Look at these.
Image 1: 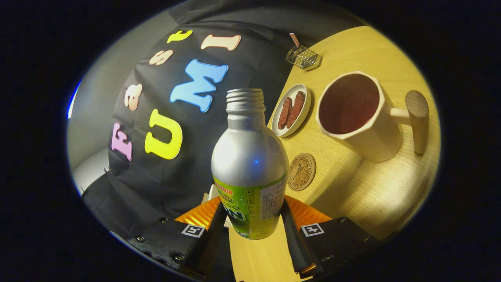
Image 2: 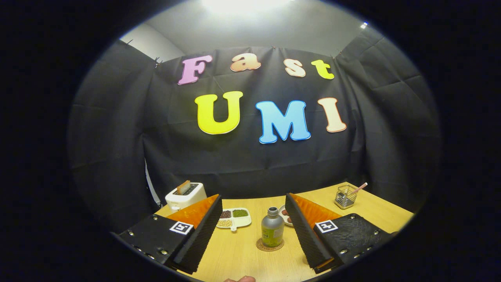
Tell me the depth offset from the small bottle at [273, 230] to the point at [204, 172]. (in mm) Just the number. 478
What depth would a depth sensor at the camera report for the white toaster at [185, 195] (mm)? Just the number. 394
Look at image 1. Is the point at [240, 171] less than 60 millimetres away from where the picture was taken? No
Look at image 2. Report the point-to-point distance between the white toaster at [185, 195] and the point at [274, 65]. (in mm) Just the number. 1053
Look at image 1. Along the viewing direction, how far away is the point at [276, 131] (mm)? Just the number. 443
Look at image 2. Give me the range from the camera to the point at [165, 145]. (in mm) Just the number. 691
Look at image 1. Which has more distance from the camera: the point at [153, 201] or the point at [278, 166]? point at [153, 201]
